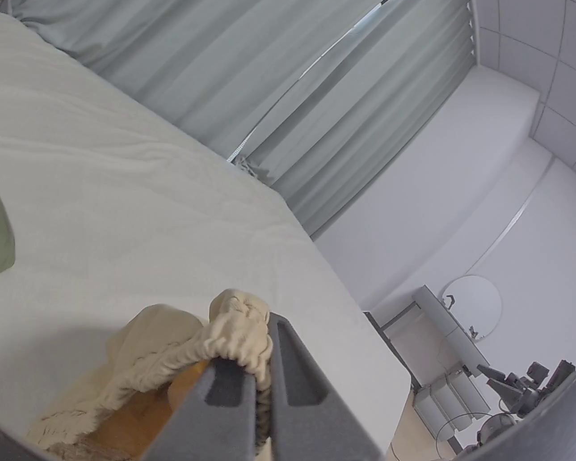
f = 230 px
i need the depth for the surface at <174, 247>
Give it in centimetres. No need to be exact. It's roughly 44 cm from the lens.
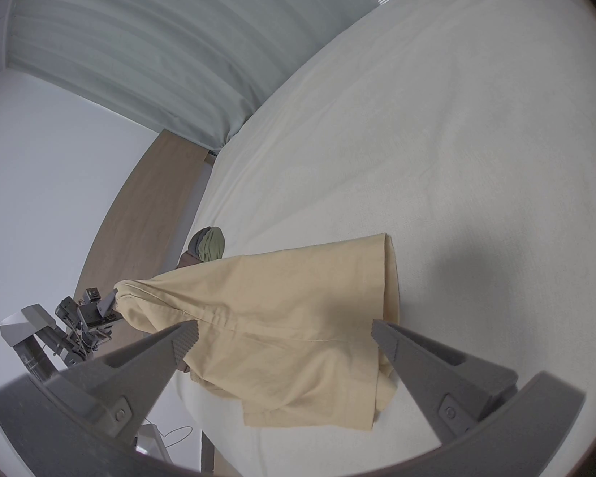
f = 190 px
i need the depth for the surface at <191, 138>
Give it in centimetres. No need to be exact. It's roughly 114 cm from the lens.
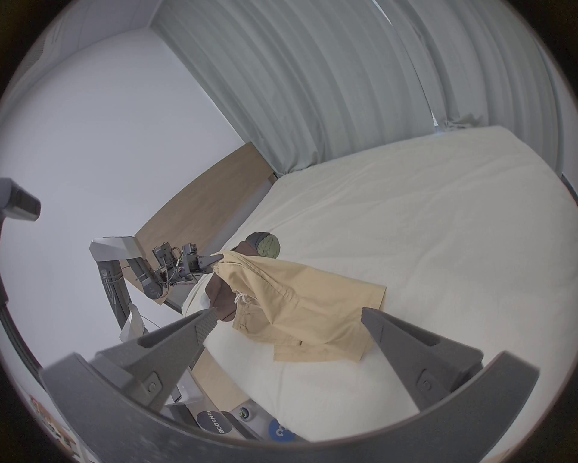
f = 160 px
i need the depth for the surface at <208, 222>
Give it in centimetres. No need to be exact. It's roughly 105 cm from the lens.
